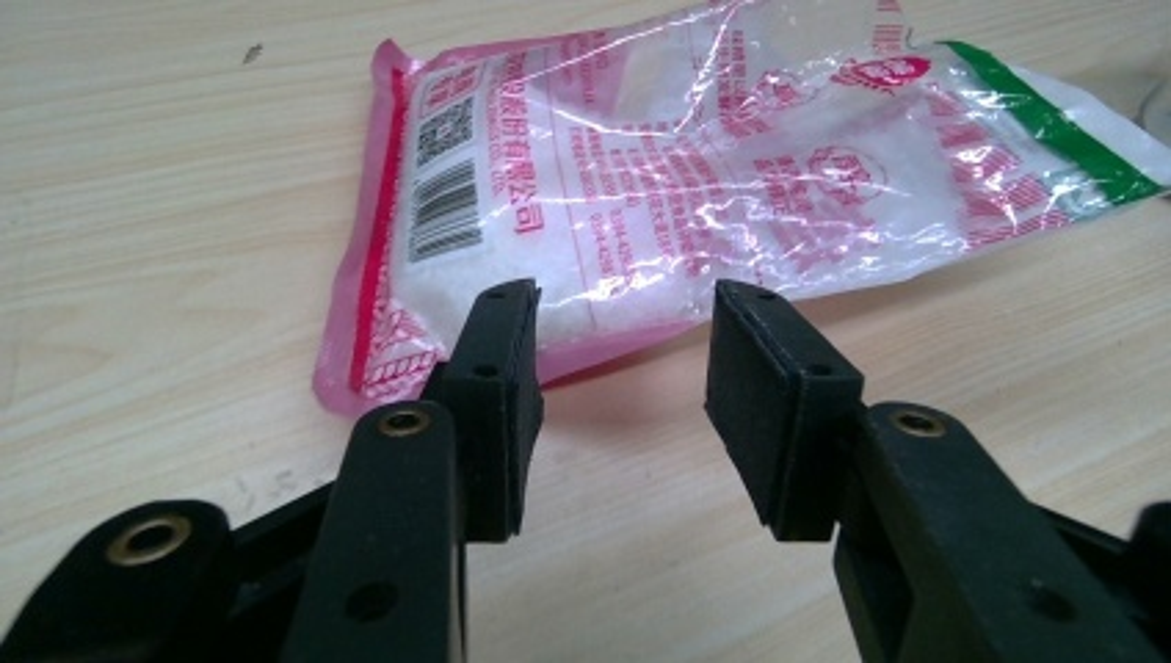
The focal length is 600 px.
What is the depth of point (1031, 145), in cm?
16.2
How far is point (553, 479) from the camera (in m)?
0.157
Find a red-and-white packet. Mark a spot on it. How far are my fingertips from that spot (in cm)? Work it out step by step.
Where the fingertips would meet: pixel (638, 342), depth ≈ 11.2 cm
Red-and-white packet: pixel (730, 139), depth ≈ 17.1 cm
Forward = object depth − fingertip depth = 17.1 − 11.2 = 5.9 cm
Right of the fingertips ≈ 3.2 cm
Down from the fingertips ≈ -5.7 cm
Total distance = √(forward² + right² + down²) = √(5.9² + 3.2² + (-5.7)²) = 8.8 cm
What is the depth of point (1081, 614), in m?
0.049
